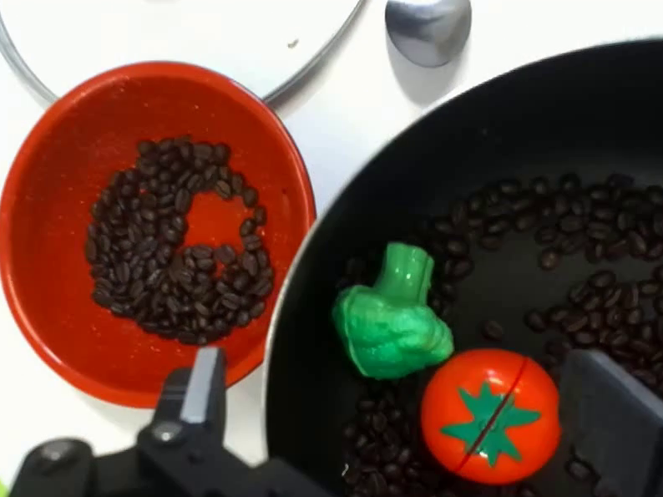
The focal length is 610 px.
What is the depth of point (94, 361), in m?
0.313
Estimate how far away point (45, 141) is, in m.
0.307
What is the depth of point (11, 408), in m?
0.376
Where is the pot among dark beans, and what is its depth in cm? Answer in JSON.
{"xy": [609, 313], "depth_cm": 29.1}
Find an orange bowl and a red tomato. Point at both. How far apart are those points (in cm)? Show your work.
Orange bowl: at (42, 217), depth ≈ 32.6 cm
Red tomato: at (490, 418), depth ≈ 24.9 cm
Gap in the image plane ≈ 23.1 cm
Depth gap = 32.6 - 24.9 = 7.7 cm
Straight-line distance = √(gap in the image plane² + depth gap²) = √(23.1² + 7.7²) = 24.3 cm
